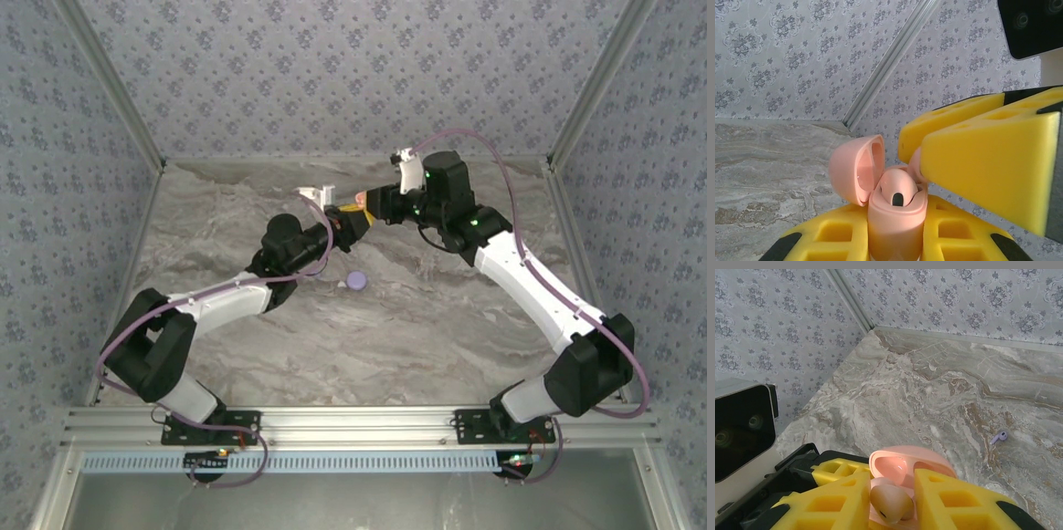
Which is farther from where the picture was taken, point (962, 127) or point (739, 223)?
point (739, 223)

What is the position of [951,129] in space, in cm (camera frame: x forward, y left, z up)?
(7.2, -2.0, 0.1)

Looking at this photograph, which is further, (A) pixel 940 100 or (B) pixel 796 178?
(A) pixel 940 100

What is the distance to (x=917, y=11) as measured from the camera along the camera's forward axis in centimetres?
68.7

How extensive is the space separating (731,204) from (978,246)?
384 mm

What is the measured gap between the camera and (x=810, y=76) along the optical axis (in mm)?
571

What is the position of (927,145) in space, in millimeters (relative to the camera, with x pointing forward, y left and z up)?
(73, -12, -5)

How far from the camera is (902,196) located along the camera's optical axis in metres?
0.07

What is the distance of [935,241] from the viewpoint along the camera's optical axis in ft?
0.21

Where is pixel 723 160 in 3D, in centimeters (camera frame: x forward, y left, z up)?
(37.1, 29.7, -5.3)

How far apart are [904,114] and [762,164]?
457 mm

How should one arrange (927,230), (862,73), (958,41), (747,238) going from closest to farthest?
1. (927,230)
2. (747,238)
3. (958,41)
4. (862,73)

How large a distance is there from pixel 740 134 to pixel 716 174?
11.9 cm

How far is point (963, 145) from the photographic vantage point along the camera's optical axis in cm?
6.6

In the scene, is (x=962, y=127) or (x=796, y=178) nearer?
(x=962, y=127)

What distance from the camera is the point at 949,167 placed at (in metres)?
0.07

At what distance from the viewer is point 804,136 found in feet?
1.87

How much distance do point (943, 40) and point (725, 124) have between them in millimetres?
625

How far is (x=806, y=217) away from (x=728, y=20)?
14.57 inches

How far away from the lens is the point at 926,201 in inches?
2.99

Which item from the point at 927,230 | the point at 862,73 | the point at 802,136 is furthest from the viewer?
the point at 862,73

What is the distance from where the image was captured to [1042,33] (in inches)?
4.58

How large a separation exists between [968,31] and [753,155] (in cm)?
65.3
